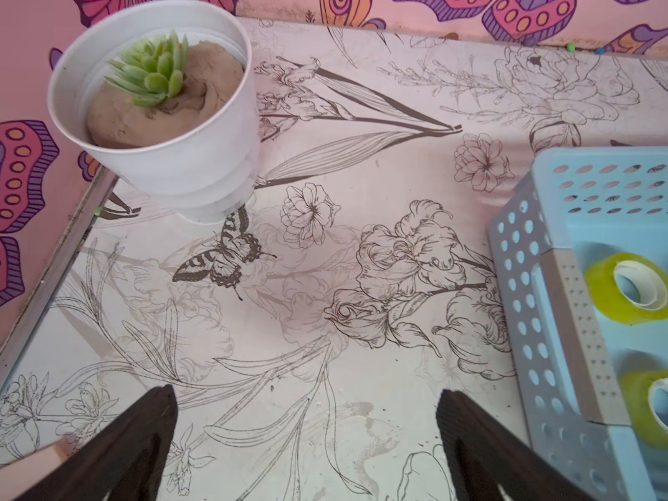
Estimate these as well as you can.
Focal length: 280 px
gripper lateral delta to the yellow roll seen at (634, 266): right: 26 cm
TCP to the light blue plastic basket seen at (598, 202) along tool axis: 15 cm
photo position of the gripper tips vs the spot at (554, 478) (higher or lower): higher
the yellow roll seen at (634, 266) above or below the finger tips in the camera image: above
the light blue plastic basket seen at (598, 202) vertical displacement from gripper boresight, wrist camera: up: 2 cm
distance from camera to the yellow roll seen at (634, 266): 22 cm
